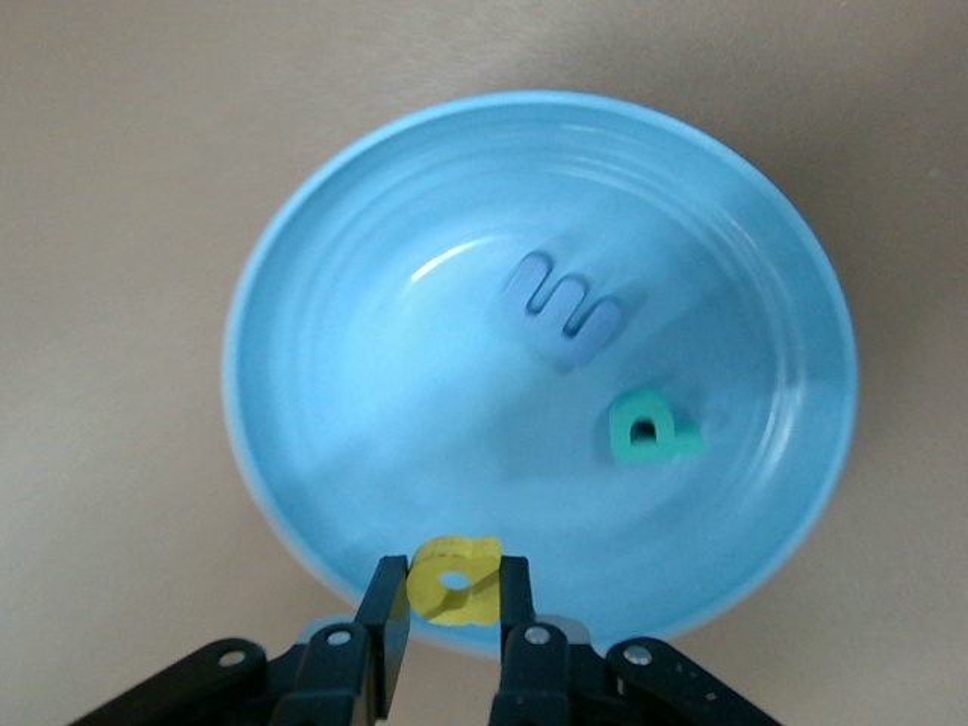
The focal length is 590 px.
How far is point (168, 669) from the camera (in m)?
0.106
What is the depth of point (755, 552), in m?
0.202
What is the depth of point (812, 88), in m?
0.166
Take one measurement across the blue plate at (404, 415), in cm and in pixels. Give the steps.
Physical size ≈ 19.0 cm
Edge pixels: (235, 302), (854, 418)
Size in pixels = sqrt((854 - 235)^2 + (418 - 302)^2) = 630 px
